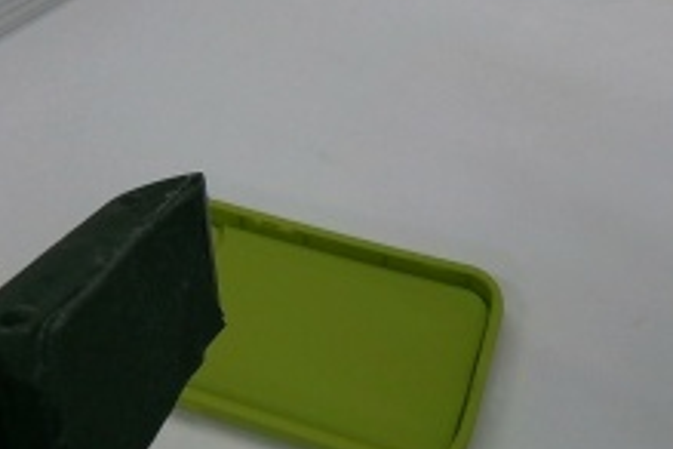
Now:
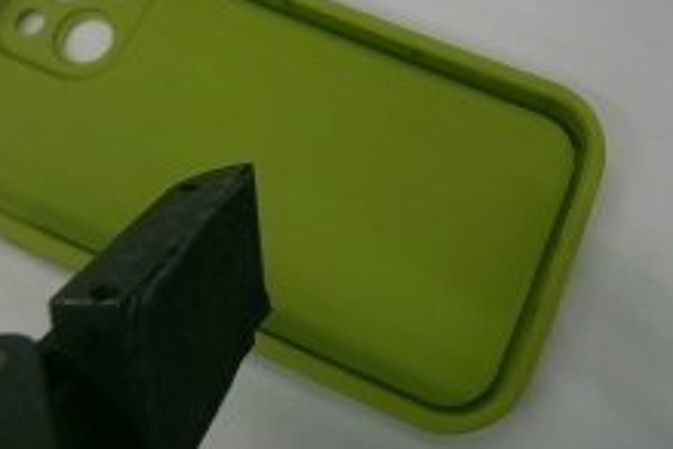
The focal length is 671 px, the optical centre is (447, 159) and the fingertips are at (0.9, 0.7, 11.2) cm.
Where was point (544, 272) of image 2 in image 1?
[471, 375]
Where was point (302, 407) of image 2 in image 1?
out of view
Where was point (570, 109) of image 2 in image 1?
[479, 279]
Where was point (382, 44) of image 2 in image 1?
[365, 256]
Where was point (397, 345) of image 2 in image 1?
[371, 427]
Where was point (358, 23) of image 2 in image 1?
[350, 243]
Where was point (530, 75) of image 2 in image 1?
[454, 262]
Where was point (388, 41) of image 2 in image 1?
[368, 252]
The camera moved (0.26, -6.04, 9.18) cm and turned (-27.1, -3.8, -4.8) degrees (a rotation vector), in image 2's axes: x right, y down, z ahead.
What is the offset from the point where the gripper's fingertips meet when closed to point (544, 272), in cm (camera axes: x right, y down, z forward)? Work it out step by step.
Same point in image 1: (471, 375)
Lens distortion: small
Without the rotation = (471, 375) rotated by (27.1, 3.8, 4.8) degrees = (510, 53)
Parallax in y = 53 - 272 = -219 px
Pixels from centre = 53 - 159 = -106 px
Depth = (focal length * move down - pixels from centre * move ahead) / parallax = (671 * (-6.04) - (-106) * 9.18) / (-219) = (-4052.84 - (-973.08)) / (-219) = -3079.76 / (-219) = 14.1 cm
Right of the camera = (x - centre x) * depth / focal length = (544 - 447) * 14.1 / 671 = 2.0 cm
Down from the camera = (y - centre y) * depth / focal length = (272 - 159) * 14.1 / 671 = 2.4 cm
Offset = (right, down, depth) - fingertips = (2.0, 2.4, 14.1) - (0.9, 0.7, 11.2) = (1.1, 1.7, 2.9) cm
Between the fingers? no
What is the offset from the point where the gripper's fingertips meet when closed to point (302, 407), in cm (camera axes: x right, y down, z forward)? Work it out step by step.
Same point in image 1: out of view, so can't triangulate
Depth by eye ≈ 14.0 cm
Right of the camera = (x - centre x) * depth / focal length = (302 - 447) * 14.0 / 671 = -3.0 cm
Down from the camera = (y - centre y) * depth / focal length = (407 - 159) * 14.0 / 671 = 5.2 cm
Offset = (right, down, depth) - fingertips = (-3.0, 5.2, 14.0) - (0.9, 0.7, 11.2) = (-3.9, 4.5, 2.8) cm
Between the fingers? no
